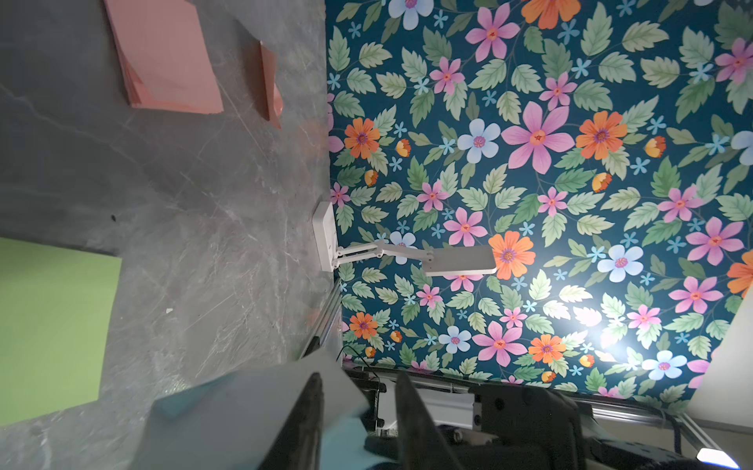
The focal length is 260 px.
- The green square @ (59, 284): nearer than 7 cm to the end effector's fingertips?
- Nope
